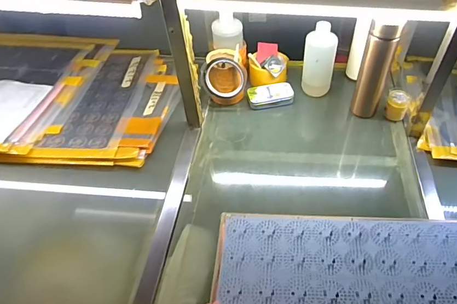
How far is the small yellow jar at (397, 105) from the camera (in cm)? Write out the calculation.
Endpoints: (397, 89), (397, 121)
True size ≈ 7.6 cm
Apparent size = 121 − 89 = 32 px
Focal length ≈ 340 px
Depth = focal length × true size ÷ apparent size = 340 × 7.6 ÷ 32 = 80.8 cm
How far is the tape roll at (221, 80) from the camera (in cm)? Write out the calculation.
Endpoints: (202, 77), (245, 77)
True size ≈ 10.0 cm
Apparent size = 245 − 202 = 43 px
Depth = focal length × true size ÷ apparent size = 340 × 10.0 ÷ 43 = 79.1 cm
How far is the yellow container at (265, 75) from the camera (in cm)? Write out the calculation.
Endpoints: (248, 69), (287, 69)
True size ≈ 9.9 cm
Apparent size = 287 − 248 = 39 px
Depth = focal length × true size ÷ apparent size = 340 × 9.9 ÷ 39 = 86.3 cm
